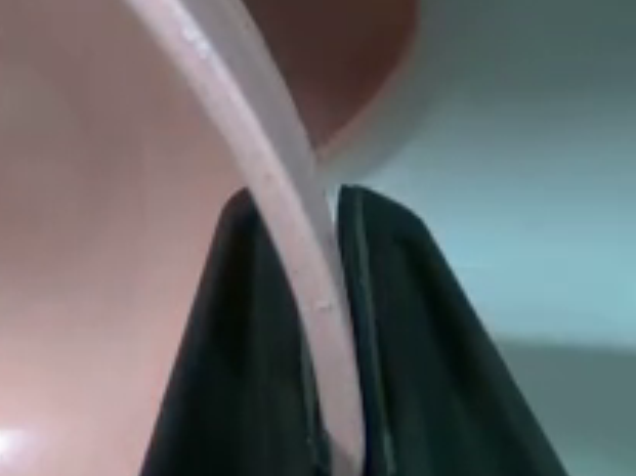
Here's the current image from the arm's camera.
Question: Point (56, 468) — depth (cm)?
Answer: 16

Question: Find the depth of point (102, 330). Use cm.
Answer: 15

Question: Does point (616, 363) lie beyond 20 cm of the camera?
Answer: yes

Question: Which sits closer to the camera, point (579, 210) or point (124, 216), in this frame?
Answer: point (124, 216)

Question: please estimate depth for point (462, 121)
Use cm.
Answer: 37

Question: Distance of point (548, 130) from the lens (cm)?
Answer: 36

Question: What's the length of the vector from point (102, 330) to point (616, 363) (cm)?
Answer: 21

